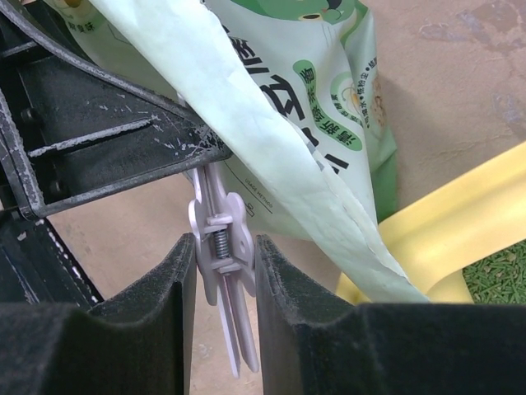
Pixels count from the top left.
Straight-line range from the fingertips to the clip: 0.6 inches.
